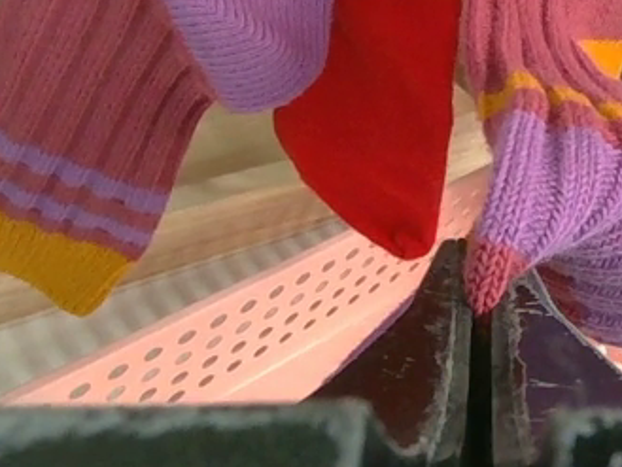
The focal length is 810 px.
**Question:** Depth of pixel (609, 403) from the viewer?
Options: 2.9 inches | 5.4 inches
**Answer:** 2.9 inches

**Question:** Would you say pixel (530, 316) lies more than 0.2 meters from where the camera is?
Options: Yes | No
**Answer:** No

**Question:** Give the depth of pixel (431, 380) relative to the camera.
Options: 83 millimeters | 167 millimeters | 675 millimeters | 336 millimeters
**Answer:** 83 millimeters

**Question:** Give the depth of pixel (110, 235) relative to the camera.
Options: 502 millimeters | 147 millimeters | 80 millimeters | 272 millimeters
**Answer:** 272 millimeters

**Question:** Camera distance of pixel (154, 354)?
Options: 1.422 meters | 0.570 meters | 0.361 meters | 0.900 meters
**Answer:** 0.361 meters

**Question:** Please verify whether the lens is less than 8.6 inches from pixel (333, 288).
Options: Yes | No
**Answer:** No

